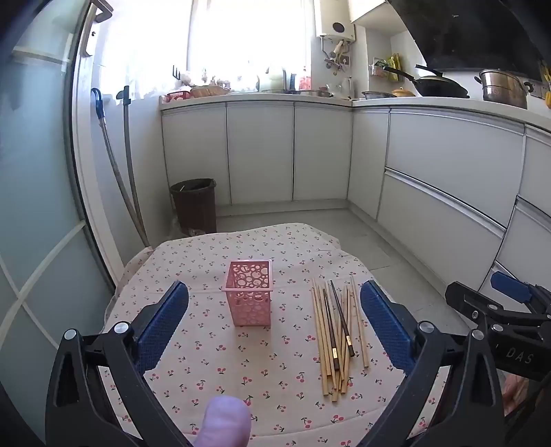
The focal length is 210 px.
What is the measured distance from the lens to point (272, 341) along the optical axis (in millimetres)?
321

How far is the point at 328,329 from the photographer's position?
1.097ft

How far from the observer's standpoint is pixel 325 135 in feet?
4.080

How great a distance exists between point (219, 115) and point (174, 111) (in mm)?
282

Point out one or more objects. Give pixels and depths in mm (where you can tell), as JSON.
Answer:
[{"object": "glass door", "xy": [38, 193]}, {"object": "pink perforated holder", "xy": [248, 292], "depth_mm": 306}, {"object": "cherry-print cloth", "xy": [220, 371], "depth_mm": 261}, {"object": "brown bin", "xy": [195, 205], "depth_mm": 1015}]

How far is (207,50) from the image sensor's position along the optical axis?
1362mm

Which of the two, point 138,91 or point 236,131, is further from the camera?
point 236,131

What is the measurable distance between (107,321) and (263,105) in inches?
48.79

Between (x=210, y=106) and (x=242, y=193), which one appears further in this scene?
(x=242, y=193)

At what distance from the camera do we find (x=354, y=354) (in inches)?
11.20

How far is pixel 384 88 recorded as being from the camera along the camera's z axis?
1.314 metres

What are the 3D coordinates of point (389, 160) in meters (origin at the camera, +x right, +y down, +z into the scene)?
(0.583, -0.327, 0.942)

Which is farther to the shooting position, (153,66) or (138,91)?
(153,66)

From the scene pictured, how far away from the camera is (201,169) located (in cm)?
121.4

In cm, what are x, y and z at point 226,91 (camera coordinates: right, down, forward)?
(-32.6, -87.1, 117.3)

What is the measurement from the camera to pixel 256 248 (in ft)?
1.887

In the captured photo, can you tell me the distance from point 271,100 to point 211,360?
4.122 feet

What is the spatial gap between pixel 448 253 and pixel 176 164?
147.6 centimetres
